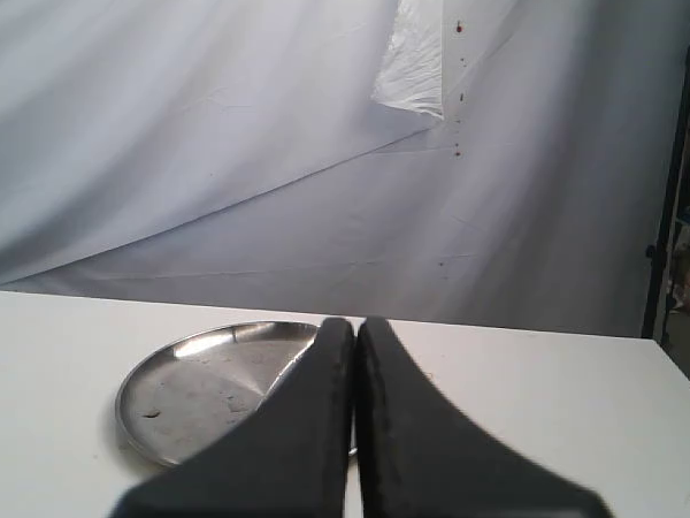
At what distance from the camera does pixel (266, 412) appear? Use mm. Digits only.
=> 80
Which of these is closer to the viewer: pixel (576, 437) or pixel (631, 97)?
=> pixel (576, 437)
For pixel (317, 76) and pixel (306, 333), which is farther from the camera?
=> pixel (317, 76)
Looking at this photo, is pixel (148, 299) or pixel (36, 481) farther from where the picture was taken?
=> pixel (148, 299)
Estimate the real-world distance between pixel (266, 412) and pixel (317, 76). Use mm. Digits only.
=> 1133
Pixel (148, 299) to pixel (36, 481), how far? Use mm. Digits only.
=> 910
